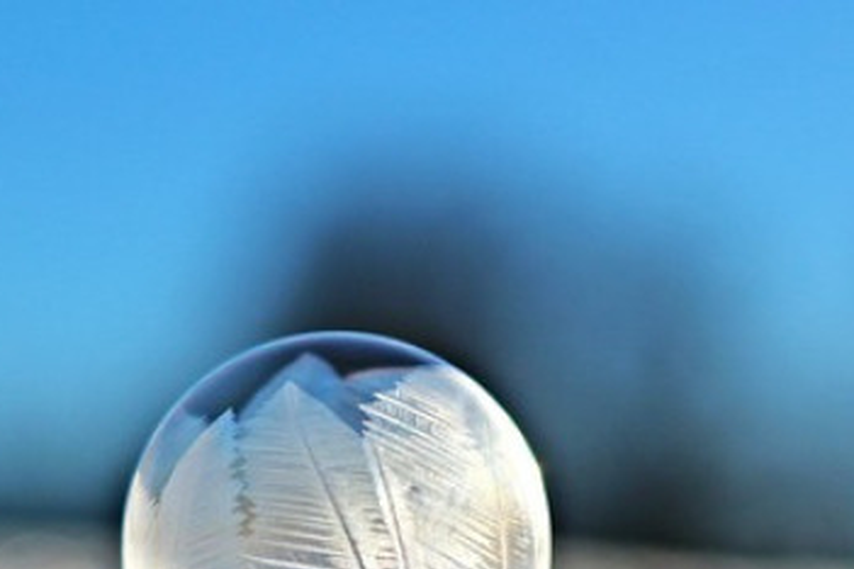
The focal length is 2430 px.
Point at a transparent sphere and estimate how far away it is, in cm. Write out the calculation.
Pixel: (336, 538)
Opposite edges: (122, 543), (546, 533)
Size in pixels = √((546 − 122)² + (543 − 533)²) = 424 px
Actual size ≈ 4.0 cm
Distance from the camera = focal length × actual size / size in pixels = 2430 × 4.0 / 424 = 22.9 cm
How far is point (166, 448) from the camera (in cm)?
23.5
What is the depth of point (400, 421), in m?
0.230
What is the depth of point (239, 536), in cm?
22.6
